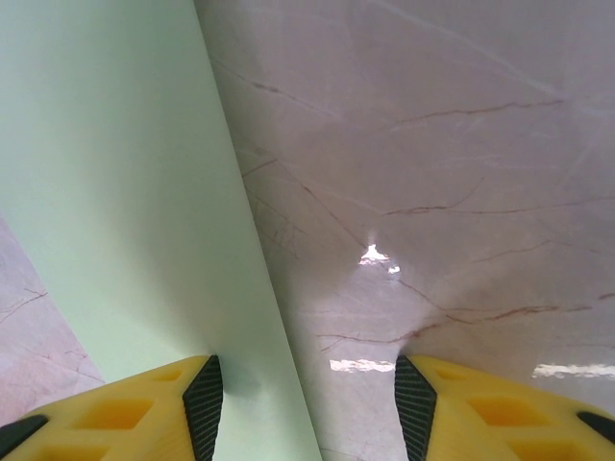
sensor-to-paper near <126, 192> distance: 9 centimetres.
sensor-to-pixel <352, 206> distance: 7 centimetres.
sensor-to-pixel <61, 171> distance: 10 centimetres.
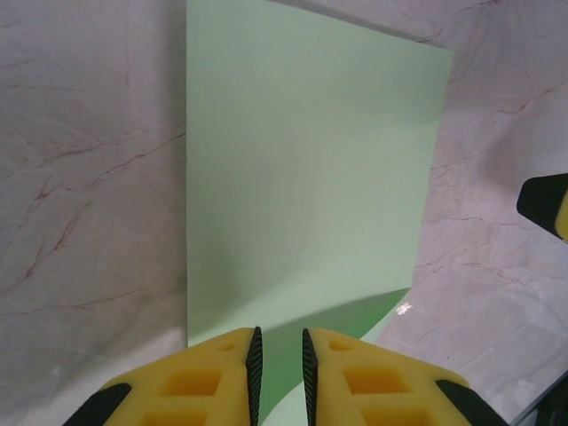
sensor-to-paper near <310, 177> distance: 11 centimetres.
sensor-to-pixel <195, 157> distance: 9 centimetres.
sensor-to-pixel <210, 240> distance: 10 centimetres.
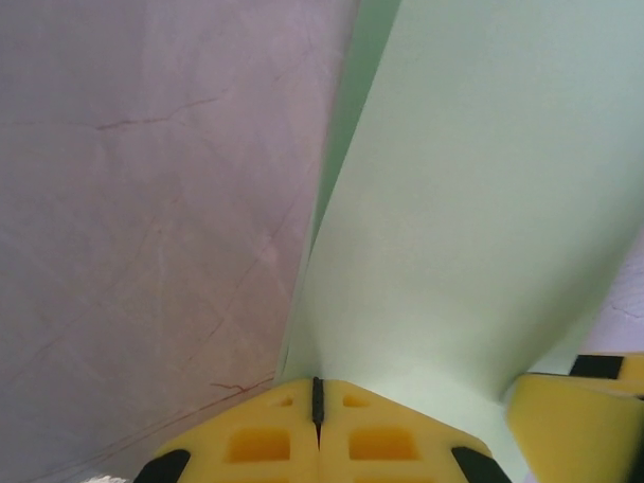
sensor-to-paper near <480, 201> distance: 10 centimetres.
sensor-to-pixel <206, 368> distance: 8 centimetres.
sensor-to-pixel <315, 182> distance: 8 centimetres.
